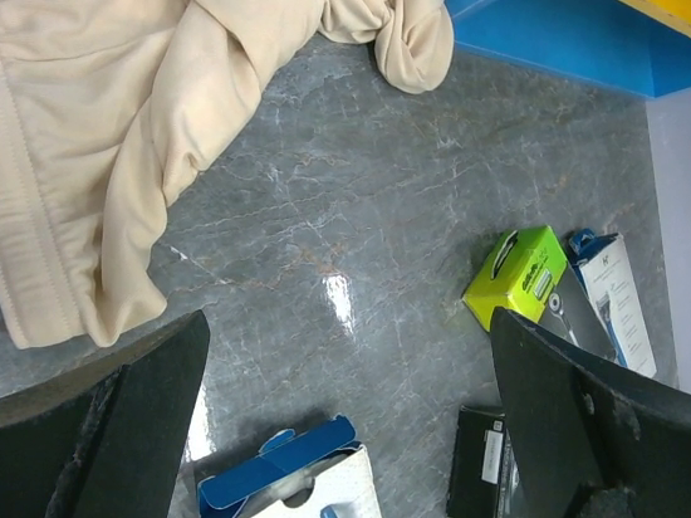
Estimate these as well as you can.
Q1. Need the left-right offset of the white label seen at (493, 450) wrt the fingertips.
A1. About 11.9 centimeters to the right.

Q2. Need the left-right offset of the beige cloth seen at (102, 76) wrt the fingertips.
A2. About 13.8 centimeters to the left.

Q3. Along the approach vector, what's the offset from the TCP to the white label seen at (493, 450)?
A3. 5.9 centimeters.

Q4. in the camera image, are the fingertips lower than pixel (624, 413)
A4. No.

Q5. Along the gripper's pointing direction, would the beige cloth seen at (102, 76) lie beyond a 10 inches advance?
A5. no

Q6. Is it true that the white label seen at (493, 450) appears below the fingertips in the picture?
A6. Yes.

